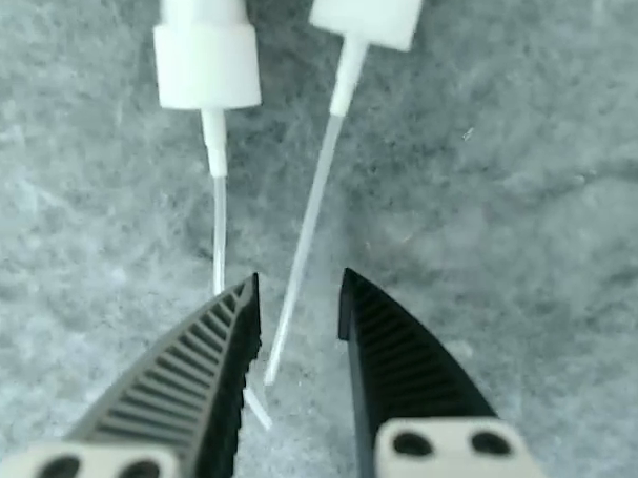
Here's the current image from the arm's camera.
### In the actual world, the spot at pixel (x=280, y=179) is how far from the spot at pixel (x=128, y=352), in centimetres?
8.1

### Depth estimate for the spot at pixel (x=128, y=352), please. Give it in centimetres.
16.1

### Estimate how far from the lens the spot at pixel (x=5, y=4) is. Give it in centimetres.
12.2

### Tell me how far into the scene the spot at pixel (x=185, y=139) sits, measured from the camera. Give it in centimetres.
13.2

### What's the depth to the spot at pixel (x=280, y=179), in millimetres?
136

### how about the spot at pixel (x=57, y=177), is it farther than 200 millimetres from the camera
No

